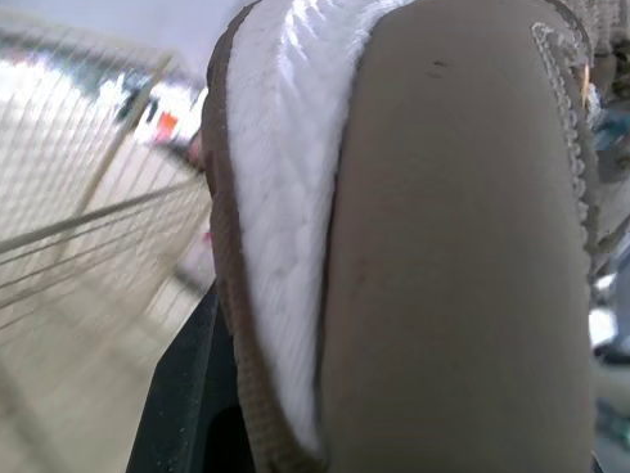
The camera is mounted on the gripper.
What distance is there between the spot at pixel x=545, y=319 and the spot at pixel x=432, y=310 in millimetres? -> 12 millimeters
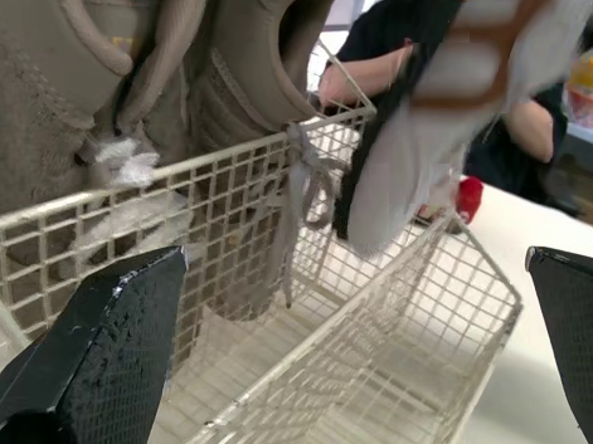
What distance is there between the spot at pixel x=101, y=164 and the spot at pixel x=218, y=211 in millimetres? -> 76 millimeters
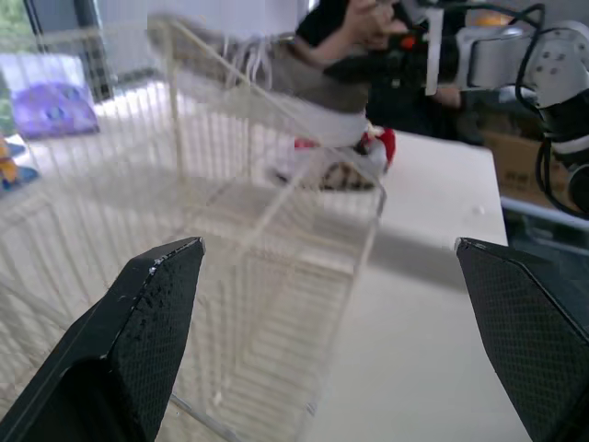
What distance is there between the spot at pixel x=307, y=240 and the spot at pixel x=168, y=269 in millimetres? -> 330 millimeters
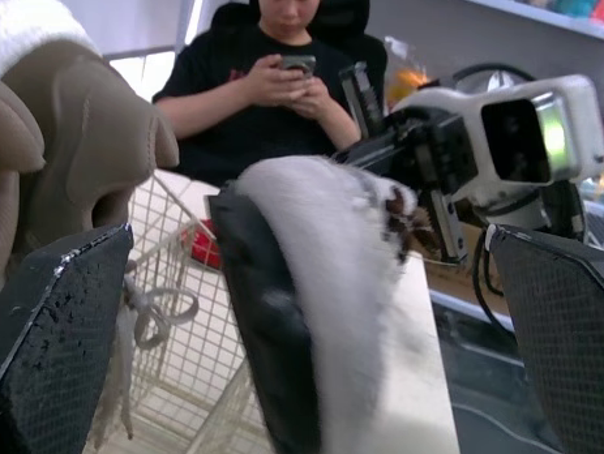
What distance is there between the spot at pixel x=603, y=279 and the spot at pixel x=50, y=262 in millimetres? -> 77 millimeters
